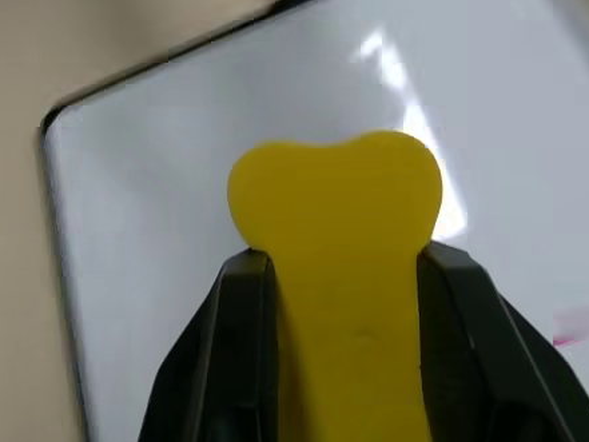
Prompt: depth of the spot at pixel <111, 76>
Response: 213 millimeters

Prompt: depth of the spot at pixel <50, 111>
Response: 210 millimeters

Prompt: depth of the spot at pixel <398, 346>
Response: 90 millimeters

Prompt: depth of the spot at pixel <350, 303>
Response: 91 millimeters

